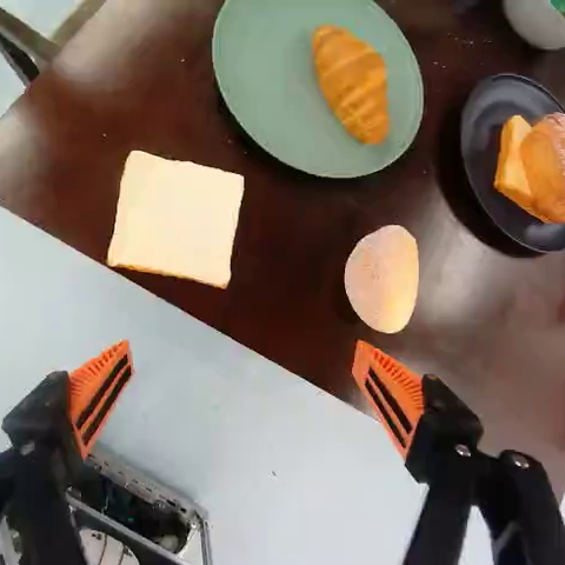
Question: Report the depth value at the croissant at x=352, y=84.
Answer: Approximately 29 cm.

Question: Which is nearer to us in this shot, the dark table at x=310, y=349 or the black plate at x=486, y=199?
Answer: Pretty sure it's the dark table.

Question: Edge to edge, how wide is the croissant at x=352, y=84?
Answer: Best guess: 7 cm.

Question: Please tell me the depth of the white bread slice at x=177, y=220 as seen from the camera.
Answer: It's roughly 26 cm from the lens.

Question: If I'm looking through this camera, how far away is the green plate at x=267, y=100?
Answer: Roughly 30 cm from the viewpoint.

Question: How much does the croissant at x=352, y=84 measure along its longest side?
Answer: Somewhere around 11 cm.

